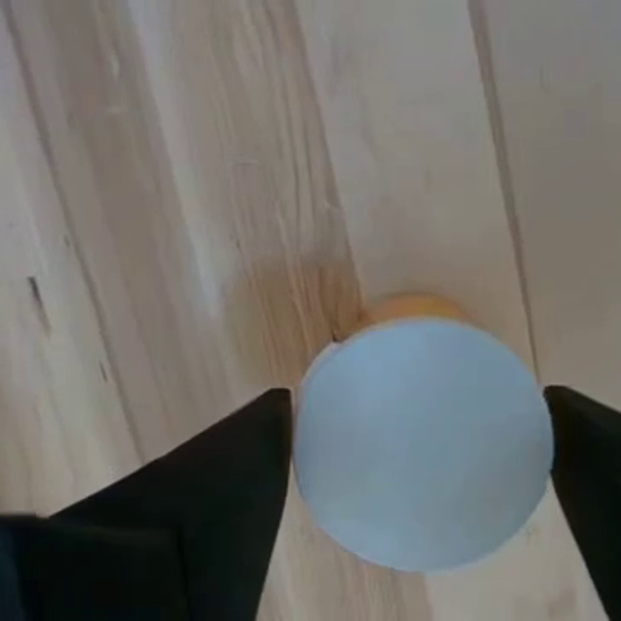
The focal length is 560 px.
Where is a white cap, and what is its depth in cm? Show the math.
Pixel: (420, 439)
Edge pixels: (326, 348), (513, 536)
Size in the image = √((513 − 326)² + (536 − 348)²) = 265 px
Physical size ≈ 4.9 cm
Distance = focal length × physical size ÷ size in the image = 560 × 4.9 ÷ 265 = 10.4 cm
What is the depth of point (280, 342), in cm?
16.1
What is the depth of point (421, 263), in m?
0.155
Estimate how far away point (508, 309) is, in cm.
15.6
